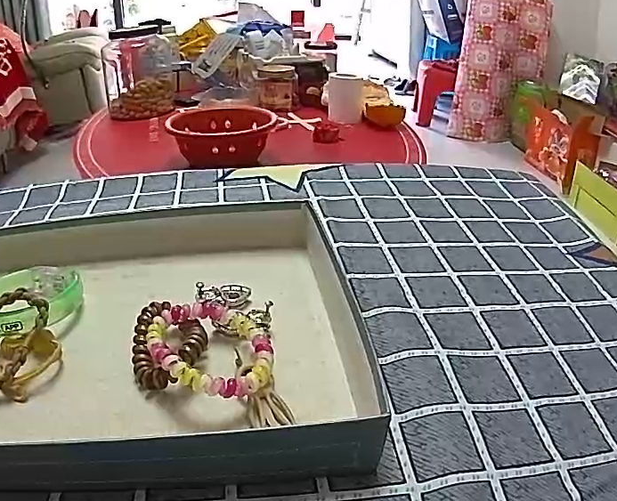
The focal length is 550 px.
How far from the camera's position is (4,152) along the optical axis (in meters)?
2.034

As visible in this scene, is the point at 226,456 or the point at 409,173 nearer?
the point at 226,456

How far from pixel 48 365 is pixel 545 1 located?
8.770 feet

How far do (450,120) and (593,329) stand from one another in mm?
2467

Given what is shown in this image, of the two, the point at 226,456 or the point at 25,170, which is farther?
the point at 25,170

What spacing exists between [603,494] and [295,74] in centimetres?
112.3

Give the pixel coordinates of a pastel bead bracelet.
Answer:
[240, 367]

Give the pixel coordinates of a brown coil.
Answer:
(169, 344)

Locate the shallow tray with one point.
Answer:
(86, 461)

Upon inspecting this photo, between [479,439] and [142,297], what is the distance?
0.217m

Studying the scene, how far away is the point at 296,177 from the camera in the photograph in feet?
1.737

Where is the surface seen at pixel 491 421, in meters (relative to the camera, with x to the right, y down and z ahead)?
(0.094, 0.081, 0.256)

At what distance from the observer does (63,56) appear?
2.252 metres

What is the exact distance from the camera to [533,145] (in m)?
2.343

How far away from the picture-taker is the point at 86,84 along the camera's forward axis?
2.370m

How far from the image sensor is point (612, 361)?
303 millimetres

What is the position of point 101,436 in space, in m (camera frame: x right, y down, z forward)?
(-0.096, 0.085, 0.232)

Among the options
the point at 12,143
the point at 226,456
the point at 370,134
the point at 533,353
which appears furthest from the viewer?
the point at 12,143

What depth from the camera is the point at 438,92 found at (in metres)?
2.737

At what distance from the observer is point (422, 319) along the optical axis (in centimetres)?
33.0
